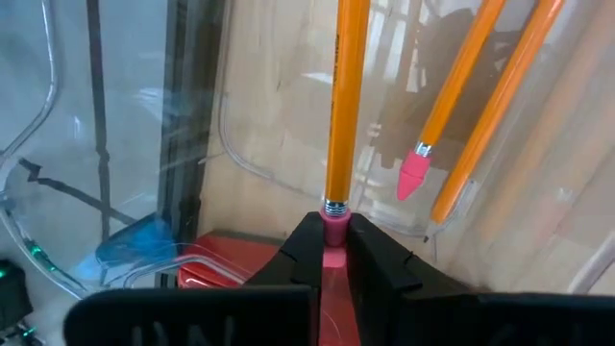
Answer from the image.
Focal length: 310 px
How far is point (224, 75) to the orange pencil at pixel (343, 106)?
Just about 11.9 centimeters.
Is the orange pencil at pixel (343, 106) more in the foreground than point (224, 75)? True or false?
True.
Report the depth value at point (263, 261).
It's roughly 19.2 centimeters from the lens.
Measure how much further back point (255, 212) is relative to point (360, 149).
Approximately 4.0 centimeters.
